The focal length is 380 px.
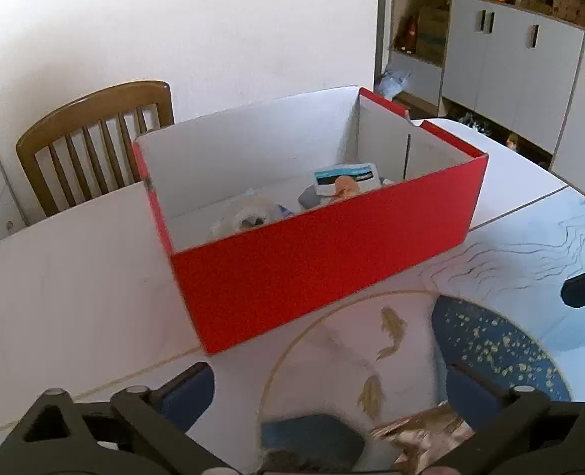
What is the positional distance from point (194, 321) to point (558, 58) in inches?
88.46

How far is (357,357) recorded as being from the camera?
278 mm

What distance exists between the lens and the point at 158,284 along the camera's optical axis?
0.353 m

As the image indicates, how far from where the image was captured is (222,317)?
0.870ft

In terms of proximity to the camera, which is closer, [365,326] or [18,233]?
[365,326]

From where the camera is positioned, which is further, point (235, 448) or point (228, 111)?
point (228, 111)

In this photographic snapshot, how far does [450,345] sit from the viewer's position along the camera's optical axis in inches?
10.99

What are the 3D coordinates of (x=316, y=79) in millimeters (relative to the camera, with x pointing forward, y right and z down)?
(1218, 73, -547)

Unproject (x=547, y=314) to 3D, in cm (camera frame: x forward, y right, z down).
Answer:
(29.2, 24.1, 6.9)

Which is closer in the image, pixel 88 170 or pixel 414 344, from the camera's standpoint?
pixel 414 344

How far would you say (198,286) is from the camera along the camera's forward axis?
0.780 ft

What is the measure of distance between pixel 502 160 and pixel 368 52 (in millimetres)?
895

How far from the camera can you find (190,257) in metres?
0.221

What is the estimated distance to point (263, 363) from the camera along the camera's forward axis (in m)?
0.280

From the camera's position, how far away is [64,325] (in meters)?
0.318

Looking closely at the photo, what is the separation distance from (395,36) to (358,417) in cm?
316.0

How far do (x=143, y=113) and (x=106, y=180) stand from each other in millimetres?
228
